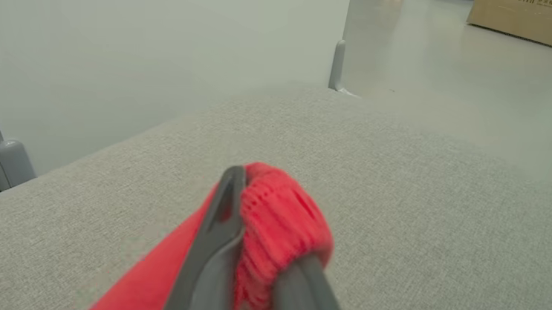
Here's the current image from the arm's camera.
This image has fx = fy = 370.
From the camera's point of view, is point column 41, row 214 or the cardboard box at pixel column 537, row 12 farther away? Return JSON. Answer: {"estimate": "cardboard box at pixel column 537, row 12"}
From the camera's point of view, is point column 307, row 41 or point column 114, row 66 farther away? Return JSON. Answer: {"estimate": "point column 307, row 41"}
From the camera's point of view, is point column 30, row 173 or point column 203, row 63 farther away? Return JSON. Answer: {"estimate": "point column 203, row 63"}
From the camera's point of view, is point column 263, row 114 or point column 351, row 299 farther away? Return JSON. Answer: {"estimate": "point column 263, row 114"}
